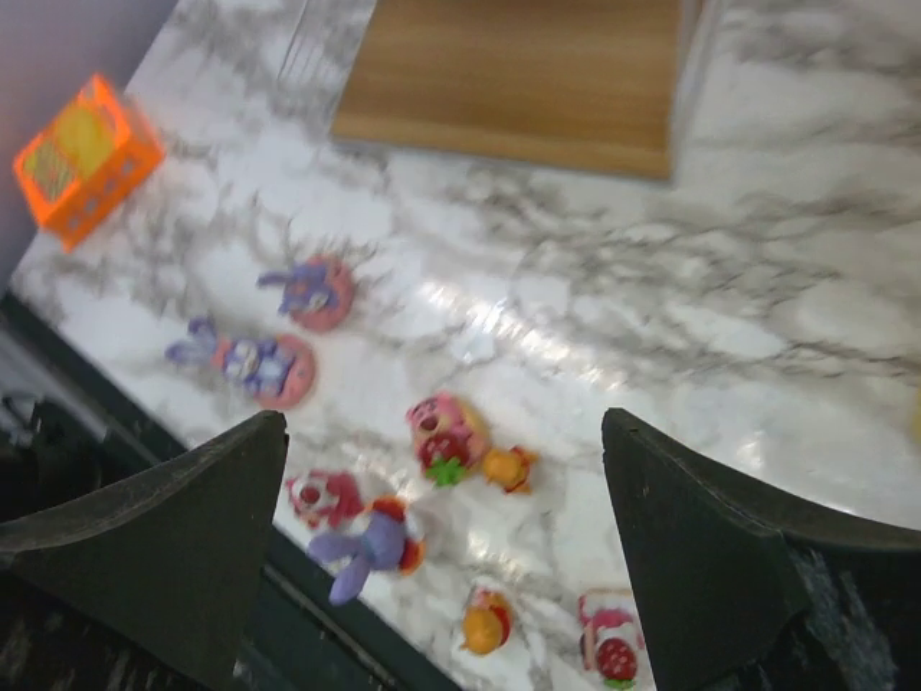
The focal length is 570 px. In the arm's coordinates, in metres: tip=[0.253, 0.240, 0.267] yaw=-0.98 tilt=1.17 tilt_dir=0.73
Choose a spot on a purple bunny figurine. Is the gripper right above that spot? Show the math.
Purple bunny figurine: pixel (384, 547)
Where the gripper would land: (575, 472)
Error right in the image ≈ -0.106 m
Error up in the image ≈ -0.045 m
Image right, in the arm's axes = (cos(yaw), sin(yaw)) = (cos(-0.98), sin(-0.98)) = (0.557, -0.830)
Image up, in the arm's axes = (-sin(yaw), cos(yaw)) = (0.830, 0.557)
Move = error right × image right + error up × image up = -0.106 × (0.557, -0.830) + (-0.045) × (0.830, 0.557) = (-0.096, 0.063) m
Goal = tip + move = (0.253, 0.240) + (-0.096, 0.063) = (0.157, 0.303) m
Length of the move = √((-0.096)² + 0.063²) = 0.115 m
Lined up (within 0.02 m)? 0.115 ≥ 0.02, so no
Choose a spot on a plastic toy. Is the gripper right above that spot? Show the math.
Plastic toy: pixel (277, 367)
Where the gripper would land: (575, 472)
Error right in the image ≈ -0.223 m
Error up in the image ≈ 0.086 m
Image right, in the arm's axes = (cos(yaw), sin(yaw)) = (cos(-0.98), sin(-0.98)) = (0.557, -0.830)
Image up, in the arm's axes = (-sin(yaw), cos(yaw)) = (0.830, 0.557)
Move = error right × image right + error up × image up = -0.223 × (0.557, -0.830) + 0.086 × (0.830, 0.557) = (-0.053, 0.233) m
Goal = tip + move = (0.253, 0.240) + (-0.053, 0.233) = (0.200, 0.473) m
Length of the move = √((-0.053)² + 0.233²) = 0.239 m
Lined up (within 0.02 m)? 0.239 ≥ 0.02, so no
